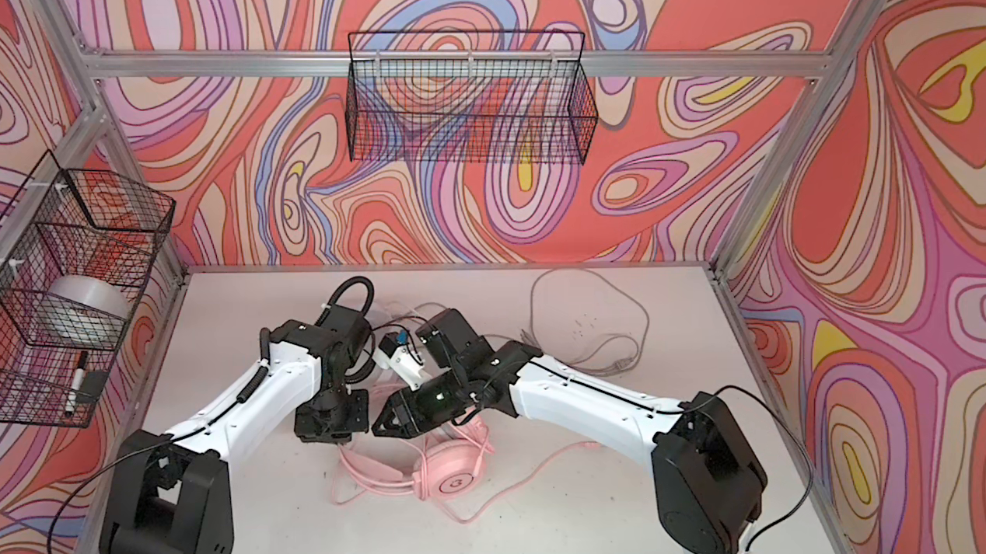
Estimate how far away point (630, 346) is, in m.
1.07
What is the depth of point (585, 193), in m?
1.16
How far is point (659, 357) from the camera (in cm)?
109.5
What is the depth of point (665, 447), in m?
0.50
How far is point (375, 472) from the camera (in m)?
0.80
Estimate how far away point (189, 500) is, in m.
0.45
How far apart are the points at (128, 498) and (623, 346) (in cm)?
86.2
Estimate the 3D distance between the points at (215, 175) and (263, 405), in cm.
71.4
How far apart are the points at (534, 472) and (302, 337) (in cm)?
49.8
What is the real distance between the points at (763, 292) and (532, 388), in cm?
78.8
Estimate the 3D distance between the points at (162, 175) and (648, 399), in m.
0.96
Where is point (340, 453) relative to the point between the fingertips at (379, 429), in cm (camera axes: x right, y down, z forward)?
-5.6, 3.1, -2.0
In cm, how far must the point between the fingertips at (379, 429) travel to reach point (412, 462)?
7.3
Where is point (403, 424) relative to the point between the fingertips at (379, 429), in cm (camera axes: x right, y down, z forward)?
3.8, -2.0, -7.1
